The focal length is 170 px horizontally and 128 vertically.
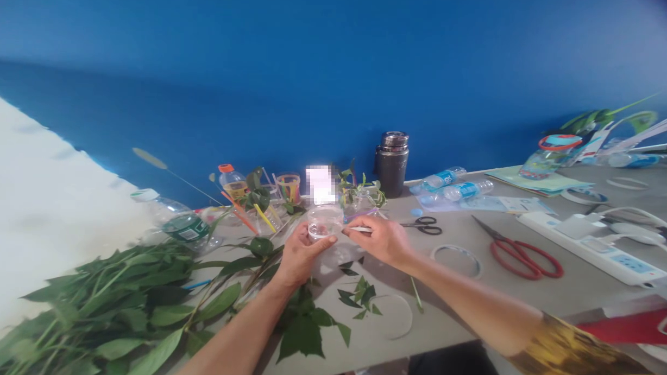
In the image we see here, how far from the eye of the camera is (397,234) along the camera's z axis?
0.871 feet

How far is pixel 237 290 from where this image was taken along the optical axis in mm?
350

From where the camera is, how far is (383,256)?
26.0 centimetres

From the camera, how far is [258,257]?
39.2 centimetres

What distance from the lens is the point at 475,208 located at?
47.3 cm

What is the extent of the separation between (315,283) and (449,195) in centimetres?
49.0

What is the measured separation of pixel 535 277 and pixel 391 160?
415 millimetres

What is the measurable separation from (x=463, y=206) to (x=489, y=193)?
0.131m

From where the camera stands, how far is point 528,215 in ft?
1.284

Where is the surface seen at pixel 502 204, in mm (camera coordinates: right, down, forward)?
(496, 66, 467)

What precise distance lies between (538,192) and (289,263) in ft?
2.490

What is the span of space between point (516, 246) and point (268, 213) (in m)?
0.568

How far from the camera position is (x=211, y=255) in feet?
1.423

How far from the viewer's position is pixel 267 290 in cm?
26.0

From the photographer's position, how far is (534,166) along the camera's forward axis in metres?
0.539

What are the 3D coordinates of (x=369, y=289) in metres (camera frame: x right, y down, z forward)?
(0.066, 0.249, 0.314)

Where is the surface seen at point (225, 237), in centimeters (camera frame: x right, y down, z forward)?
(-28.6, 17.8, 48.3)

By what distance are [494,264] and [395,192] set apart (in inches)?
12.42
